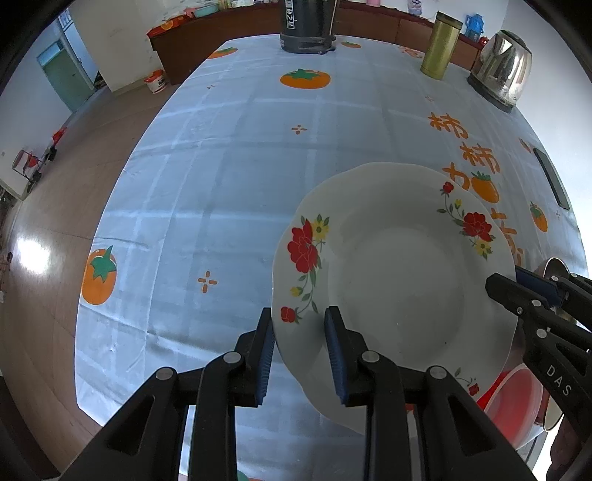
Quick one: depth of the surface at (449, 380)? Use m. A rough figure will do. Close to 0.06 m.
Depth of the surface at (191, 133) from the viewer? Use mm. Depth: 281 mm.
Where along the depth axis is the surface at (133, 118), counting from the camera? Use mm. Roughly 1656 mm.
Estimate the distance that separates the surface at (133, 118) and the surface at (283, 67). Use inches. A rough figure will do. I get 98 in.
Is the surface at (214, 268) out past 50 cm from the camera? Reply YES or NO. NO.
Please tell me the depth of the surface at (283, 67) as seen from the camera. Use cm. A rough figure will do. 34 cm, roughly.
